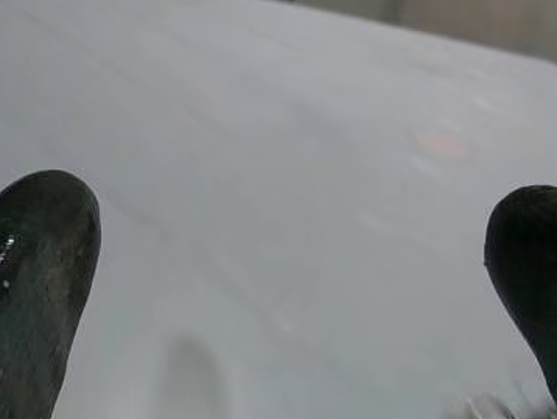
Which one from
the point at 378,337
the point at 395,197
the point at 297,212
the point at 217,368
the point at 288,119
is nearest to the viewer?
the point at 217,368

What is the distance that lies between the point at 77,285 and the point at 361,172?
0.319 meters

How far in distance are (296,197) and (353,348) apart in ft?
0.369

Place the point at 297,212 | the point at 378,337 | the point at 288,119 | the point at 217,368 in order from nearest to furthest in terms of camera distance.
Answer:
the point at 217,368, the point at 378,337, the point at 297,212, the point at 288,119

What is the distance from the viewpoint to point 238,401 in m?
0.211

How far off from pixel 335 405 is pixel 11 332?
16.9 cm

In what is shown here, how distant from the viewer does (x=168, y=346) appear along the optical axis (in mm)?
222

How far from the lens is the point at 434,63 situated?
0.737 metres

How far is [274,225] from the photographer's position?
1.024ft

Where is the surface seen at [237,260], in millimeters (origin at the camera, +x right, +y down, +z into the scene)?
(-18, 22, 277)

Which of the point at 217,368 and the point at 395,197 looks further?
the point at 395,197

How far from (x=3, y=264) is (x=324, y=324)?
0.649 ft

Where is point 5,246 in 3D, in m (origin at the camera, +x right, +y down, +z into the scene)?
(-0.031, 0.004, 0.071)

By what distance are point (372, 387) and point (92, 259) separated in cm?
16.0

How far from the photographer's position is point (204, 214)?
11.89 inches

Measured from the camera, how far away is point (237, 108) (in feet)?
1.425

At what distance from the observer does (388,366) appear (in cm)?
24.6

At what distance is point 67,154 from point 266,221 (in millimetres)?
106

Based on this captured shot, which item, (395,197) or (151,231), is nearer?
(151,231)

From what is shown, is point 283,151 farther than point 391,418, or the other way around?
point 283,151

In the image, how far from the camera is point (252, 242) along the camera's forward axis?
0.960 ft

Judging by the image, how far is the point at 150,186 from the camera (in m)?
0.309

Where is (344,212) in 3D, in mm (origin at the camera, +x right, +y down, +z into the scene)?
(36, 1, 344)
